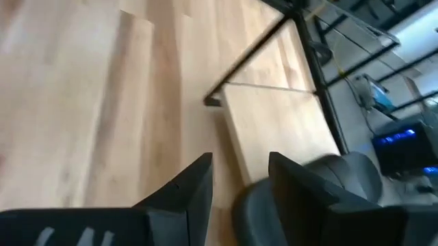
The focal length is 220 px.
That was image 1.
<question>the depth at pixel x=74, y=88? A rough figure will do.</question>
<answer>Approx. 9 inches</answer>
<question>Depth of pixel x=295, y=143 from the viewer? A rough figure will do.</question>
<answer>Approx. 12 inches</answer>
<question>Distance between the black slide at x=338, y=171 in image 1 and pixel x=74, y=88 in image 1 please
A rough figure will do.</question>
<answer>Approx. 11 inches</answer>
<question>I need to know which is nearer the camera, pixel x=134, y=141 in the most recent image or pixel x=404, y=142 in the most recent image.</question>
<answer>Pixel x=134, y=141 in the most recent image</answer>
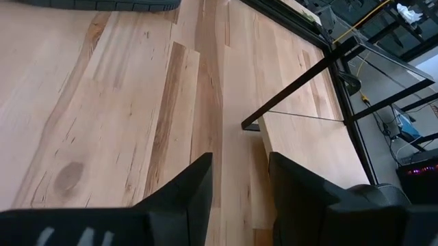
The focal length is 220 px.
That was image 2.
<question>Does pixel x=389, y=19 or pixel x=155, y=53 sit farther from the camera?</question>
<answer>Pixel x=389, y=19</answer>
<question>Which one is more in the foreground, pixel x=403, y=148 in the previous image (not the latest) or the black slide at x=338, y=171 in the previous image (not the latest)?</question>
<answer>The black slide at x=338, y=171 in the previous image (not the latest)</answer>
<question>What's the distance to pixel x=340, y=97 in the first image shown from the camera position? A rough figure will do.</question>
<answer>Approx. 109 inches</answer>
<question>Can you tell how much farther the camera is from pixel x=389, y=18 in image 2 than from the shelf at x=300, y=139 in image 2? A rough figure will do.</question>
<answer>Approx. 95 inches</answer>
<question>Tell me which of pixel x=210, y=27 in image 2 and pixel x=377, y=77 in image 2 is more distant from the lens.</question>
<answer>Pixel x=377, y=77 in image 2</answer>
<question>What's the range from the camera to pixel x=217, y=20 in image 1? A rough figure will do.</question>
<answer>Approx. 16 inches</answer>
